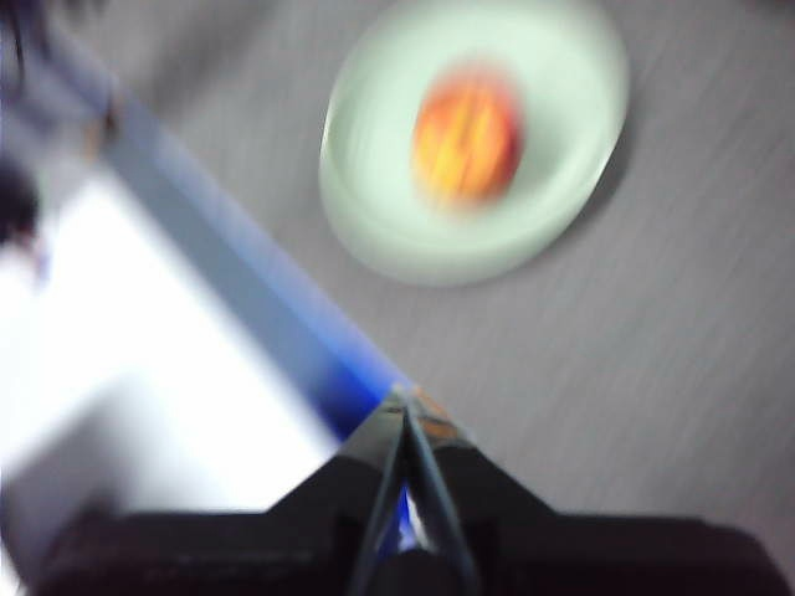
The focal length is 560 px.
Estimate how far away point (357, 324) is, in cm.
37.6
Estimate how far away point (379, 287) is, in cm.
38.2
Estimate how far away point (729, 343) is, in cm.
31.6
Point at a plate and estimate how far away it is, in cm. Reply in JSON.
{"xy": [374, 211], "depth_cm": 40.1}
